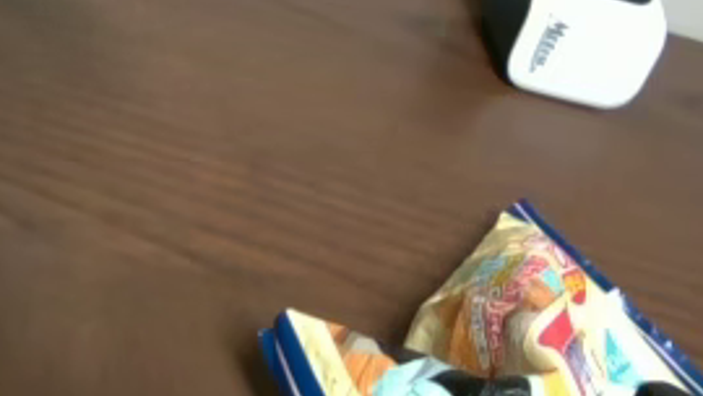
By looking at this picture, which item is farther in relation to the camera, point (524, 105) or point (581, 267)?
point (524, 105)

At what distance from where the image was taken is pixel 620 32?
0.50 m

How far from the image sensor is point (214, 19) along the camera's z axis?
1.494 ft

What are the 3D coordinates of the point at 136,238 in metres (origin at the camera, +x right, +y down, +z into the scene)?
(-0.083, 0.016, 0.319)

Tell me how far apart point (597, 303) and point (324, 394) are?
14.7 centimetres

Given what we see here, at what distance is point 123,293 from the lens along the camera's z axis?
297mm

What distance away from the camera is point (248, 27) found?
0.46 m

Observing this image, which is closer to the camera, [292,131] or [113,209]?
[113,209]

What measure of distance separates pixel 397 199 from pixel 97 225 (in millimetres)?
145

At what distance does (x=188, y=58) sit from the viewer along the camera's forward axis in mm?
418

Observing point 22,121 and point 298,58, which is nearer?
point 22,121

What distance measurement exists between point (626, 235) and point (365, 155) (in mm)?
139

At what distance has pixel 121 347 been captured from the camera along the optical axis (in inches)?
11.05

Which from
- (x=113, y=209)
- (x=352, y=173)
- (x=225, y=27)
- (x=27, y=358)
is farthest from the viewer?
(x=225, y=27)

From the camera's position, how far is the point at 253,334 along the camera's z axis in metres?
0.31

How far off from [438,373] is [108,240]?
0.430 feet

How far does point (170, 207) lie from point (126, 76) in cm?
8.5

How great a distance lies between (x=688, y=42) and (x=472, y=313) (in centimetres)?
44.4

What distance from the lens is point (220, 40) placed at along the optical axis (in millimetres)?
441

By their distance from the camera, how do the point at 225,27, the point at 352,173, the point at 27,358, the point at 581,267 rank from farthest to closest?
the point at 225,27, the point at 352,173, the point at 581,267, the point at 27,358

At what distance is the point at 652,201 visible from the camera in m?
0.49

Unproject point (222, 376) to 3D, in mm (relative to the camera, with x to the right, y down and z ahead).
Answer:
(-45, 61, 291)

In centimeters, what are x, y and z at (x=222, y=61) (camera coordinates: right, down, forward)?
(-6.7, -7.0, 42.8)
